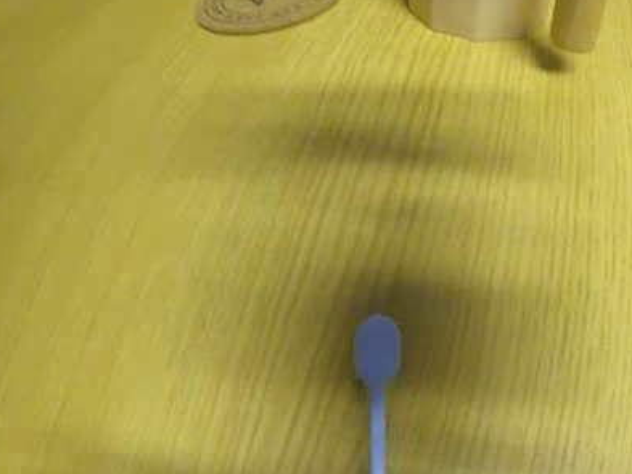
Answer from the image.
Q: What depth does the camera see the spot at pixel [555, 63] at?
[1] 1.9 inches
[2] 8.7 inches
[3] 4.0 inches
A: 2
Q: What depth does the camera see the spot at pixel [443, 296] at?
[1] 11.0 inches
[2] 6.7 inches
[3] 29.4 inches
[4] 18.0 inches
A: 2
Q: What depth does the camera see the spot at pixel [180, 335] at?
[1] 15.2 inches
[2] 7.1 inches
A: 2
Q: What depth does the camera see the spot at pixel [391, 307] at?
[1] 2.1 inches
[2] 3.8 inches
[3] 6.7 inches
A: 3
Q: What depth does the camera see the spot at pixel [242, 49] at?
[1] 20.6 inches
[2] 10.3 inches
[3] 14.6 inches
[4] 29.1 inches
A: 2
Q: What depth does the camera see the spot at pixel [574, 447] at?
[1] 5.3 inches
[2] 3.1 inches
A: 1
